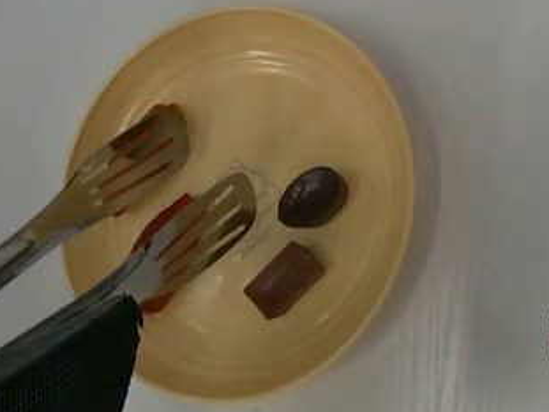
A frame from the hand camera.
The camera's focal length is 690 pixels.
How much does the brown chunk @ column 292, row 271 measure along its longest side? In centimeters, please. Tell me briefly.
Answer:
Somewhere around 3.6 cm.
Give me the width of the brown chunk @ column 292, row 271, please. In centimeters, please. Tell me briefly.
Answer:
Close to 2.2 cm.
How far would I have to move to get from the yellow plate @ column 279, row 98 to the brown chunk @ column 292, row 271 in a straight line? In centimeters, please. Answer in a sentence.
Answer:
My estimate is 9.4 cm.
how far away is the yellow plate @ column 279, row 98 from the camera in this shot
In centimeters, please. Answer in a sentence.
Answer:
That's 36.1 cm.
